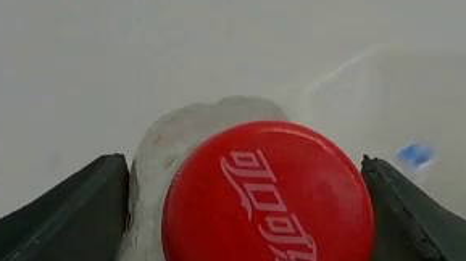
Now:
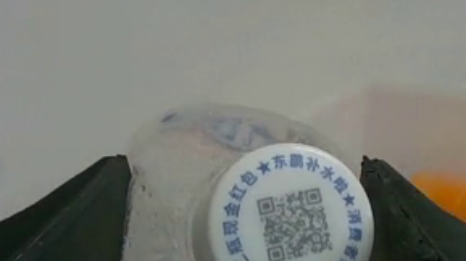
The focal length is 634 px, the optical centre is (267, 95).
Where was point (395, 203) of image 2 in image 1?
on the gripper
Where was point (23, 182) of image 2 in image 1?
hidden
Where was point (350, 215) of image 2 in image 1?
moved
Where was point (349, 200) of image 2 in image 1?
moved
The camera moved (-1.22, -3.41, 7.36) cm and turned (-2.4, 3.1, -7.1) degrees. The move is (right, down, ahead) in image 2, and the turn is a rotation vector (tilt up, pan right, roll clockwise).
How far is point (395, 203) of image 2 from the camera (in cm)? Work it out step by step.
Match in image 1: it moves with the camera, so can't triangulate
Depth ≈ 11.2 cm
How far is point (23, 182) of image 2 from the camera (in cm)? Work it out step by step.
Match in image 1: hidden, so can't triangulate
Depth ≈ 51.4 cm
